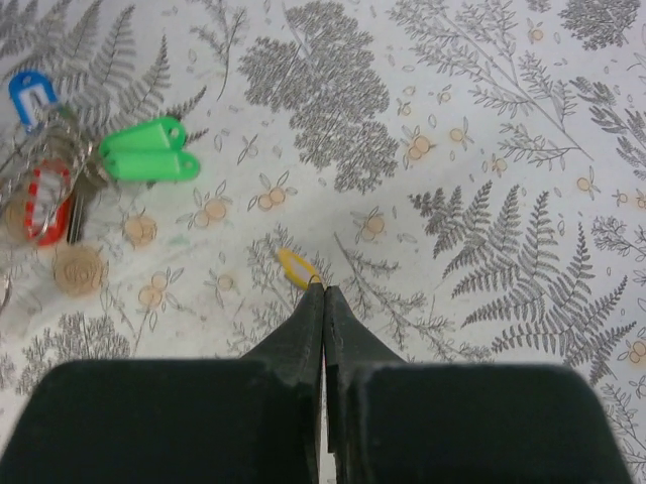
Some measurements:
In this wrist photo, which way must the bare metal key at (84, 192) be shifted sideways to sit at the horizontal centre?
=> Right
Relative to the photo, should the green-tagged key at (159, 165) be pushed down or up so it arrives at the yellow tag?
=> Down
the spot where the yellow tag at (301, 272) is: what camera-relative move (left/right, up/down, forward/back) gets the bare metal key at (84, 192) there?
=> 12.4 cm right / 4.6 cm down / 0.3 cm forward
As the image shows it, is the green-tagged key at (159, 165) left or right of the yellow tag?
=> Left
